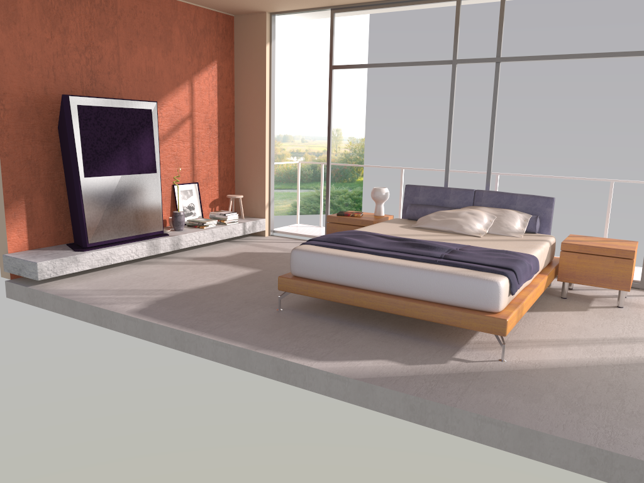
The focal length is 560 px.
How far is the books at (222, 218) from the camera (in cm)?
776.7
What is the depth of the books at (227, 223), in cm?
778.0
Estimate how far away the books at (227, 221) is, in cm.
776.0
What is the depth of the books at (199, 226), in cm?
744.7
